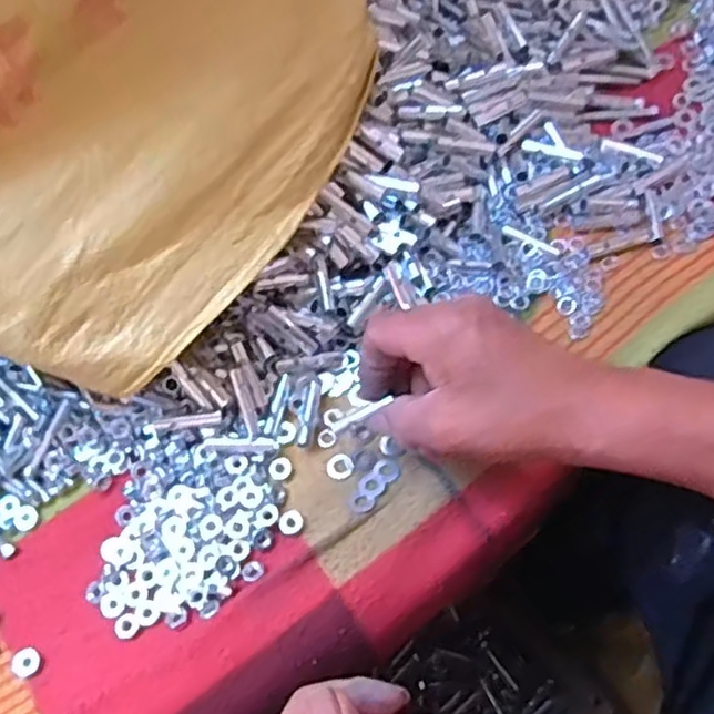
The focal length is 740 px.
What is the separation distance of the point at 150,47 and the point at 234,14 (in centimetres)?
5.4

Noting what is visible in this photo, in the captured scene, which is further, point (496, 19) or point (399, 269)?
point (496, 19)

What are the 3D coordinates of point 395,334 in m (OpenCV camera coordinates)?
(0.020, -0.010, 0.403)

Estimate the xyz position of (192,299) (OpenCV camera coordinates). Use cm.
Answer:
(-9.8, -3.1, 44.0)

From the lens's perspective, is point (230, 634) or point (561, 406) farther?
point (230, 634)

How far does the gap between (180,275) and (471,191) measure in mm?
223

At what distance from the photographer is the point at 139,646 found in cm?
41.3

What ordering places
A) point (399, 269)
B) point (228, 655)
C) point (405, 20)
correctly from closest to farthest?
point (228, 655), point (399, 269), point (405, 20)

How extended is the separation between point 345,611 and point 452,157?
319 mm

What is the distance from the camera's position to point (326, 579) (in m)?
0.426

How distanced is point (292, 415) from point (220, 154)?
165 millimetres

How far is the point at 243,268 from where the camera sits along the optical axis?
455 mm

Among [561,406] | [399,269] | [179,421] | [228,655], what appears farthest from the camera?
[399,269]

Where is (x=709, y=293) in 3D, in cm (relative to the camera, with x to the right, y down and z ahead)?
(22.7, -3.8, 50.1)

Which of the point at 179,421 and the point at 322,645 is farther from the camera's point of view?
the point at 179,421

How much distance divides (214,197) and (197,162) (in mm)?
21

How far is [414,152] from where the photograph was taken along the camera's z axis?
0.551m

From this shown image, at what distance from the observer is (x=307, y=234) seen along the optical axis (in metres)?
0.492

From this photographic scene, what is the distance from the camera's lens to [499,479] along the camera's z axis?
1.497 feet

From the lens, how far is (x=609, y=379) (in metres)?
0.377

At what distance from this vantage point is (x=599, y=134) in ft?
1.907

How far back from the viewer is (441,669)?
2.234 feet

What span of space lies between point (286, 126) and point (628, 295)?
0.250 metres
